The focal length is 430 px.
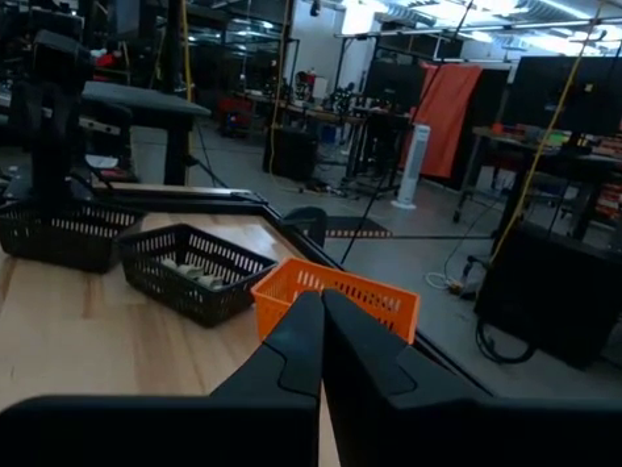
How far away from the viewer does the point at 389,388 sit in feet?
0.201

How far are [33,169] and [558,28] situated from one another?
599.8 centimetres

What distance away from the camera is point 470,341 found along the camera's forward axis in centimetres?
232.6

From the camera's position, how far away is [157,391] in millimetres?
334

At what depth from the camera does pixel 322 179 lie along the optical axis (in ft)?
16.919

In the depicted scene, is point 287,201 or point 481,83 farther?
point 481,83

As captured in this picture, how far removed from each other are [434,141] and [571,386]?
3290mm

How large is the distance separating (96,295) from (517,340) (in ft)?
7.989

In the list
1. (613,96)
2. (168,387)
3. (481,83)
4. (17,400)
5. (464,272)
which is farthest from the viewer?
(481,83)

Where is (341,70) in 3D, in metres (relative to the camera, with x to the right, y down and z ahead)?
(0.368, -2.066, 5.481)

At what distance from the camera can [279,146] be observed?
5.051 metres

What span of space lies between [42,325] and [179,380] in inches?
5.76

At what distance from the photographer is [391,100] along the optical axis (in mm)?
4498

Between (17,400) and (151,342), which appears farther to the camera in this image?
(151,342)

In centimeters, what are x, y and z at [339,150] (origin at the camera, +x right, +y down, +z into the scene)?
(35.6, -106.5, 557.9)

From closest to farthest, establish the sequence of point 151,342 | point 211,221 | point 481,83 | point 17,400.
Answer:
point 17,400 → point 151,342 → point 211,221 → point 481,83

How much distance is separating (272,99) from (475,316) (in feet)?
12.113

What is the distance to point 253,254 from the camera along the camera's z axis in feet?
1.650

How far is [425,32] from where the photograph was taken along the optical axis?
528.6cm

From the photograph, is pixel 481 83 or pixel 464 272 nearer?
pixel 464 272

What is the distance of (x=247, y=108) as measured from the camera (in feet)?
17.898

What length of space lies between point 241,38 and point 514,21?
10.763 feet

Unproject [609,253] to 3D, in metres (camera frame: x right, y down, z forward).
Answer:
(1.492, 0.101, 2.262)
